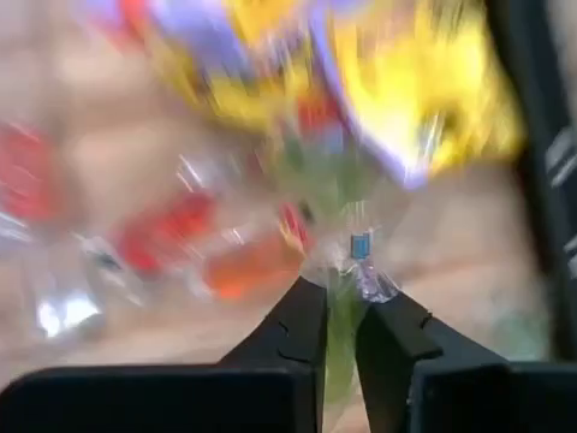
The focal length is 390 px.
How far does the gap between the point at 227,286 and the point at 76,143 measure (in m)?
0.097

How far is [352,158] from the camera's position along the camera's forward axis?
0.170 m

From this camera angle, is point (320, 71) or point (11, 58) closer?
point (320, 71)

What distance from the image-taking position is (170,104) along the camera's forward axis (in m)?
0.180

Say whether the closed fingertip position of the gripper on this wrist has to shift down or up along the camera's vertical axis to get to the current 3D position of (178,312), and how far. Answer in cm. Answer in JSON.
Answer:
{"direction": "down", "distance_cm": 2.5}

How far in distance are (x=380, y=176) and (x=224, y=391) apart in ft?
0.480

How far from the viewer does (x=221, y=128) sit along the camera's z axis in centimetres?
17.7

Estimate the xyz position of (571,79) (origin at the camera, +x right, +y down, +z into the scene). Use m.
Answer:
(0.116, -0.056, 0.154)

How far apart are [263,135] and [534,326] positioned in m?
0.139

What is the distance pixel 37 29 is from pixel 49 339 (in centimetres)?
14.6

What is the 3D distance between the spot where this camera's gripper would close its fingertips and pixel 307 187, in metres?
0.073

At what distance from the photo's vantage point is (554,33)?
0.492 ft

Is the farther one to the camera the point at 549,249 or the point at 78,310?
the point at 78,310

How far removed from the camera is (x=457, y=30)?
15.5cm

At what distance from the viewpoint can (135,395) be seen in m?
0.036

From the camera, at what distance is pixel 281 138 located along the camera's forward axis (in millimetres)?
174

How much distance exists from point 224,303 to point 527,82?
157 millimetres

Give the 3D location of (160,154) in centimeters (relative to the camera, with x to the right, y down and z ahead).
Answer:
(-5.8, -2.8, 18.1)

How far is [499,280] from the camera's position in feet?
0.537

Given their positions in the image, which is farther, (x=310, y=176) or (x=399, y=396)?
(x=310, y=176)

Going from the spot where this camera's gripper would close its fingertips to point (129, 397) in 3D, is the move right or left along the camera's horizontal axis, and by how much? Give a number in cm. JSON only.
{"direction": "left", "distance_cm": 3.0}

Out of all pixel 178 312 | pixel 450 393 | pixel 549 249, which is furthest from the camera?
pixel 178 312

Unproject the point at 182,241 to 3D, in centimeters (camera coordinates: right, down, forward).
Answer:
(-4.8, 1.1, 18.0)

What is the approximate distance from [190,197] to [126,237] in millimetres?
35

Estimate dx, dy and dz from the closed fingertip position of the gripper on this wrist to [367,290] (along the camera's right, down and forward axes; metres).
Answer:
(0.002, -0.002, -0.021)

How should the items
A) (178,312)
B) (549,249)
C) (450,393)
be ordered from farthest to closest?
(178,312), (549,249), (450,393)

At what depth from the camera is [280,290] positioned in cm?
17.5
